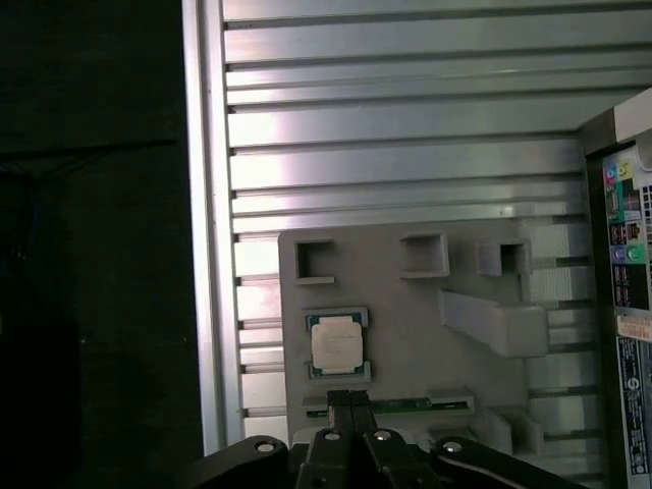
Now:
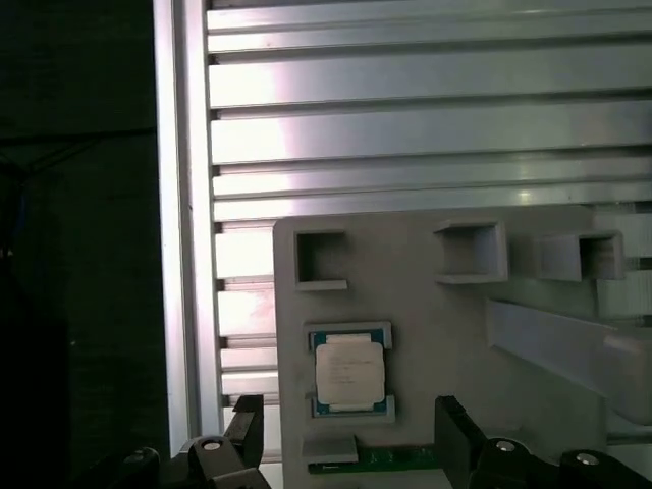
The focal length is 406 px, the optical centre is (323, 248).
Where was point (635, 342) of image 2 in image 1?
[503, 309]
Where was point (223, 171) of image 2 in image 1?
[239, 195]
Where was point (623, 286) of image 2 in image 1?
[542, 279]
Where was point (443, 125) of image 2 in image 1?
[406, 159]
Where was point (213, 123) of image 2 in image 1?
[232, 158]
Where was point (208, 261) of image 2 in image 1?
[229, 263]
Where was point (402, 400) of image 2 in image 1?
[376, 365]
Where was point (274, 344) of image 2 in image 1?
[279, 326]
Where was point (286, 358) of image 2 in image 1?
[289, 335]
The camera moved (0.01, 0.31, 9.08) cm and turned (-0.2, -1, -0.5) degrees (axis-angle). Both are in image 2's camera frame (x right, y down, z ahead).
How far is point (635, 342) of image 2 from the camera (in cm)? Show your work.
In image 1: (503, 309)
Lens distortion: small
Corrected for the turn = (503, 309) rotated by (0.2, 1, 0.5) degrees = (511, 310)
Parallax in x = 511 − 635 = -124 px
Pixels from centre = 511 − 323 = 188 px
Depth = (focal length × move right − pixels from centre × move ahead) / parallax = (406 × 0.01 − 188 × 9.08) / (-124) = (4.06 − 1707.04) / (-124) = -1702.98 / (-124) = 13.7 cm
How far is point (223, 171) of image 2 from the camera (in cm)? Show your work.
In image 1: (239, 195)
Lens distortion: small
Corrected for the turn = (239, 195) rotated by (0.2, 1, 0.5) degrees = (247, 193)
Parallax in x = 247 − 223 = 24 px
Pixels from centre = 247 − 323 = -76 px
Depth = (focal length × move right − pixels from centre × move ahead) / parallax = (406 × 0.01 − (-76) × 9.08) / 24 = (4.06 − (-690.08)) / 24 = 694.14 / 24 = 28.9 cm
